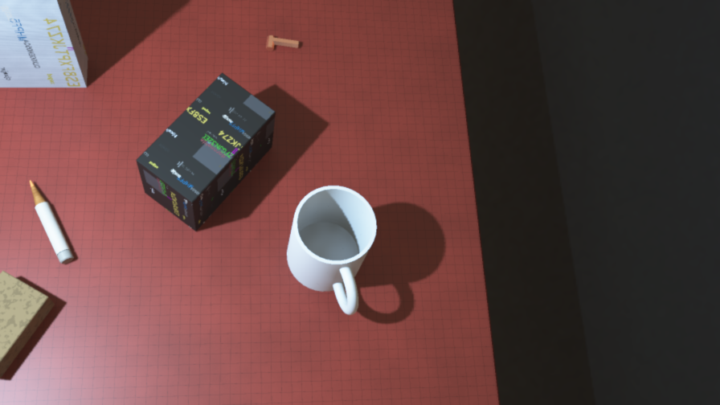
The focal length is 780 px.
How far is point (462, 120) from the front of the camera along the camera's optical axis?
2.838 ft

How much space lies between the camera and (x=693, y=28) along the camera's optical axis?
753 mm

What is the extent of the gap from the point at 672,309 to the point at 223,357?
445 millimetres

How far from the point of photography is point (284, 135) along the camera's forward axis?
2.709 ft

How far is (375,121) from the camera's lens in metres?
0.848

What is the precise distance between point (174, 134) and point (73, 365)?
0.228 m

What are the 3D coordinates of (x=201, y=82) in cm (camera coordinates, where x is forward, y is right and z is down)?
(83.4, -16.9, -12.8)

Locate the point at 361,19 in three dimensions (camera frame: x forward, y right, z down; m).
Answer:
(0.894, 0.001, -0.208)

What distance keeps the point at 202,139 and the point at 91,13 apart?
23.8 cm

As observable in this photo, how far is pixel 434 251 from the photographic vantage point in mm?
803

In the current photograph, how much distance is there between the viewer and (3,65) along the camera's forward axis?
760 millimetres

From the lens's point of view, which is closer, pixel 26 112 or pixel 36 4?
pixel 36 4

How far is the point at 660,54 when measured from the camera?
0.810 m

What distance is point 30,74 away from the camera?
2.554 ft

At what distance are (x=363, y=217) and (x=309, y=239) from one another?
7.7 centimetres

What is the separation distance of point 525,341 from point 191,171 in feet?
2.173

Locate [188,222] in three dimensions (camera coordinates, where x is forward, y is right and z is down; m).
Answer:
(0.761, -0.166, 0.019)

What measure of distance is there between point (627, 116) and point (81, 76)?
587mm

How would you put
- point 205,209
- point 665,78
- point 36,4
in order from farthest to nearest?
point 665,78
point 205,209
point 36,4

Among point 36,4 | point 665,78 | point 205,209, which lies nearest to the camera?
point 36,4

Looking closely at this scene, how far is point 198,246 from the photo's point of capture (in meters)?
0.768

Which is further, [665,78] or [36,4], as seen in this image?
[665,78]
